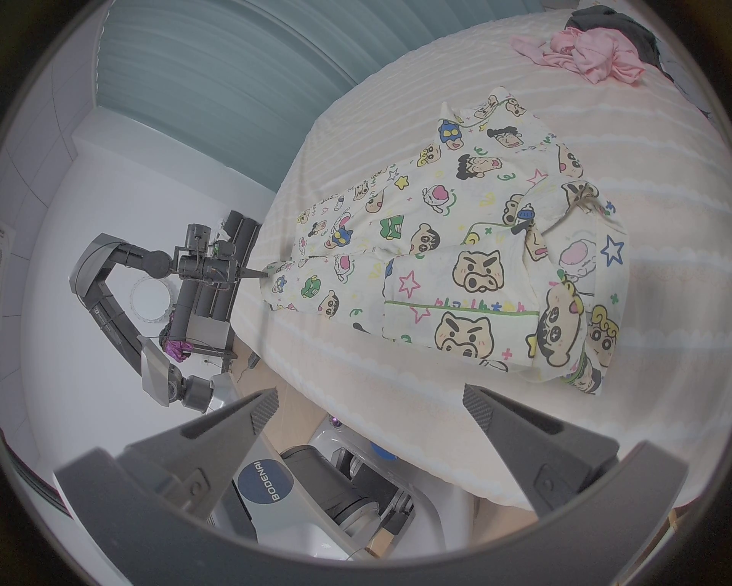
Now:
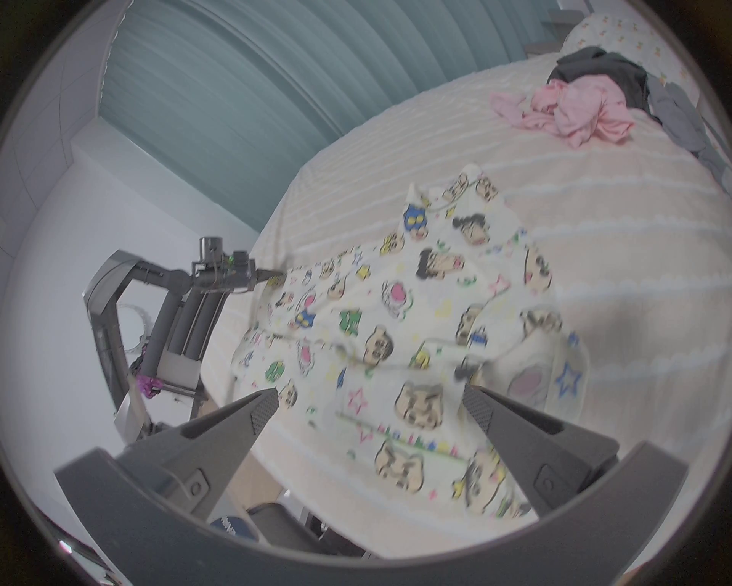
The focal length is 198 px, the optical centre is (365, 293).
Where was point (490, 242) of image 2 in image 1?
[524, 145]
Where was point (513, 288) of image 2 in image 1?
[550, 175]
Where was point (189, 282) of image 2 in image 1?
moved
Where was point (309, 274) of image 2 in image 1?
[341, 200]
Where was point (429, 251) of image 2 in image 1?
[467, 156]
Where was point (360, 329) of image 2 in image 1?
[404, 230]
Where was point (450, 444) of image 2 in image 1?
[515, 303]
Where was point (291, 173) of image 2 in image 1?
[305, 127]
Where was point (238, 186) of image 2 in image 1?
[251, 146]
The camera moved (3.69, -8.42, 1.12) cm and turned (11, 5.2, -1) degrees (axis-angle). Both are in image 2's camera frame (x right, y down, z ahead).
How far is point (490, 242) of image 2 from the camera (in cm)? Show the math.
Same point in image 1: (524, 145)
Lens distortion: too large to triangulate
Estimated depth ≈ 20.1 cm
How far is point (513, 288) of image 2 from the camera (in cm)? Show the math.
Same point in image 1: (550, 175)
Lens distortion: too large to triangulate
Estimated depth ≈ 16.6 cm
